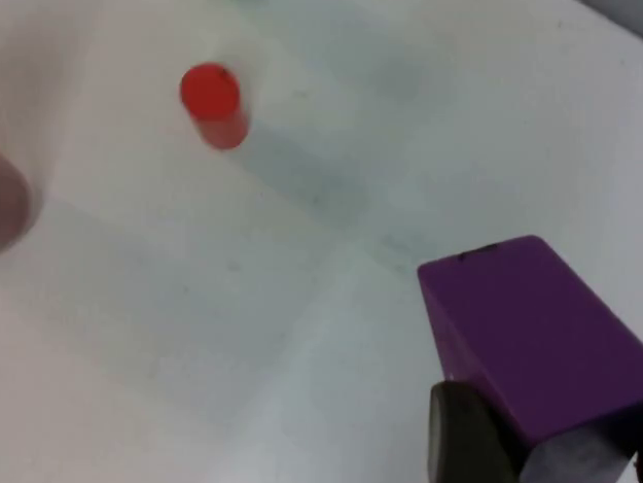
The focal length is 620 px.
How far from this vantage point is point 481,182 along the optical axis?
37.8cm

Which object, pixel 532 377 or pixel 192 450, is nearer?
pixel 532 377

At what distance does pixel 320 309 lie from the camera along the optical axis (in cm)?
36.4

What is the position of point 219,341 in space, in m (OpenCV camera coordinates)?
(-0.058, 0.057, 0.358)

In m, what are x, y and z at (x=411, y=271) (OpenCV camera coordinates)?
(0.053, 0.018, 0.369)

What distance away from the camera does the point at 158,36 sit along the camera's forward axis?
377 millimetres

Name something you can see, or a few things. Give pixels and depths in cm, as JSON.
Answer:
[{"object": "red cylinder", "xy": [213, 102], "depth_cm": 31.1}, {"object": "purple block", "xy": [533, 335], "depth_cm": 11.3}]

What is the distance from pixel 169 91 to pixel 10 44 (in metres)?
0.095

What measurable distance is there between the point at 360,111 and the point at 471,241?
0.102 m

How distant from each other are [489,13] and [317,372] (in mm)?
241

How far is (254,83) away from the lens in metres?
0.376

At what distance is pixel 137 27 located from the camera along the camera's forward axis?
1.236ft

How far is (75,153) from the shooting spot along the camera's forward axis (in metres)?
0.366

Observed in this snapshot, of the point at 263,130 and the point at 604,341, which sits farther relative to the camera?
the point at 263,130

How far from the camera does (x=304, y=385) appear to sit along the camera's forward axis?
35.8 cm

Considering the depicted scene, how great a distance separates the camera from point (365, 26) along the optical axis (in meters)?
0.385

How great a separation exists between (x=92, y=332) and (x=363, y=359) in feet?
0.509

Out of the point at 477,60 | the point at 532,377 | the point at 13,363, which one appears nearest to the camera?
the point at 532,377
